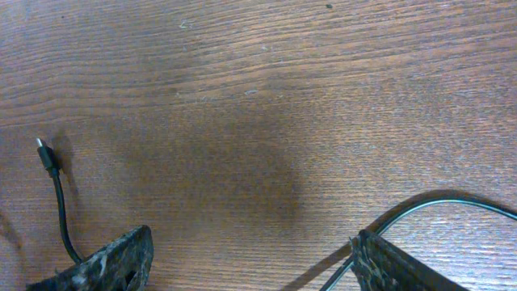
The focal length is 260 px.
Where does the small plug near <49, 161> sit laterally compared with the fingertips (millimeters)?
left 137 millimeters
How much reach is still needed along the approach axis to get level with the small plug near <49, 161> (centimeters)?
about 7.9 centimeters
